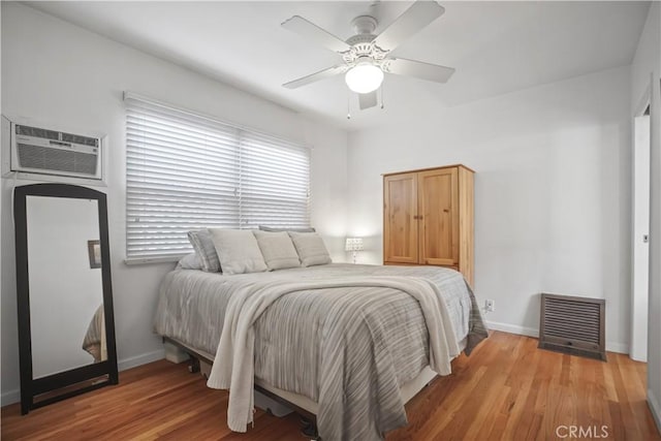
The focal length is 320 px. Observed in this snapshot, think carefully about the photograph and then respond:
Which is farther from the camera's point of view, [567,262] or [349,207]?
[349,207]

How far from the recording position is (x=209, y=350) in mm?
2172

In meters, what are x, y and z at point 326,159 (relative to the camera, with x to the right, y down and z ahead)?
(-0.05, -0.87, 4.61)

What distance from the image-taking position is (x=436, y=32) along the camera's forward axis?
238cm

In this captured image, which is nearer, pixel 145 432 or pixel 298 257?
pixel 145 432

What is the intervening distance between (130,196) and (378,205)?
308 centimetres

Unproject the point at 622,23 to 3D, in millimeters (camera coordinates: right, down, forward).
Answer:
(2079, -1406, 2291)

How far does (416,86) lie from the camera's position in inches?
130

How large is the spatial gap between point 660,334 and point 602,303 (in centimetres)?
134

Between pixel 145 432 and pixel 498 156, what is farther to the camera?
pixel 498 156

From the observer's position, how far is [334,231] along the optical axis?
4.70 meters

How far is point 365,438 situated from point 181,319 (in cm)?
167

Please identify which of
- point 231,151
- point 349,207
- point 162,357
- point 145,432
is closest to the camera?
point 145,432

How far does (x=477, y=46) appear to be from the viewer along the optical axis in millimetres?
2584

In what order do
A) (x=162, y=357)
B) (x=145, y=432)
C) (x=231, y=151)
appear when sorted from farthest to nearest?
1. (x=231, y=151)
2. (x=162, y=357)
3. (x=145, y=432)

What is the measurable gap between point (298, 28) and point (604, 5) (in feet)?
6.61

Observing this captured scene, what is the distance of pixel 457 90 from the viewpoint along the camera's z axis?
11.3 feet

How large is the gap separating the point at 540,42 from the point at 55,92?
144 inches

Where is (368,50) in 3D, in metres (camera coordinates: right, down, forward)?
(0.26, -1.16, 2.19)

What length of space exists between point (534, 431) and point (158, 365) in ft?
8.86

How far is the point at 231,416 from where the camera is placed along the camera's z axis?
5.52 ft

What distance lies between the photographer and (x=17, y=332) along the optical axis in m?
2.09

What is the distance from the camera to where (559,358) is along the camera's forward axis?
2.76 metres
